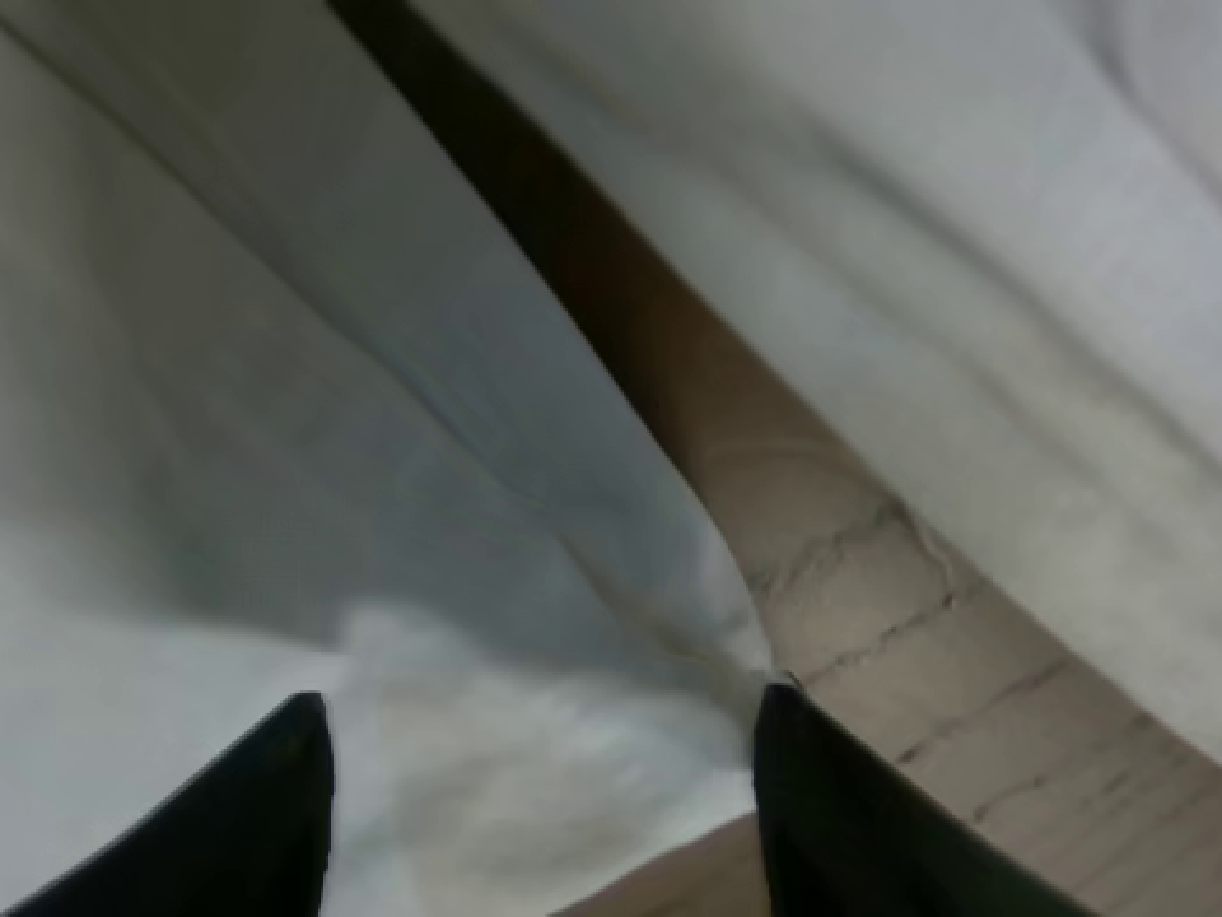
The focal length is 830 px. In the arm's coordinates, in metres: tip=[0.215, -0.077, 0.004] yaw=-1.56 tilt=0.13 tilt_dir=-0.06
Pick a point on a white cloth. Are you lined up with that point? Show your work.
White cloth: at (128, 508)
Going straight down, the gripper lands at: (535, 678)
Offset right in the picture ≈ -0.051 m
Offset up in the picture ≈ 0.025 m
Picture right, in the arm's axes = (cos(yaw), sin(yaw)) = (cos(-1.56), sin(-1.56)) = (0.011, -1.000)
Picture up, in the arm's axes = (-sin(yaw), cos(yaw)) = (1.000, 0.011)
Move = offset right * picture right + offset up * picture up = -0.051 * (0.011, -1.000) + 0.025 * (1.000, 0.011) = (0.024, 0.051) m
New position = tip + move = (0.215, -0.077) + (0.024, 0.051) = (0.239, -0.026) m
Length of the move = sqrt(0.024^2 + 0.051^2) = 0.056 m
Lined up (within 0.02 m)? 0.056 >= 0.02, so no
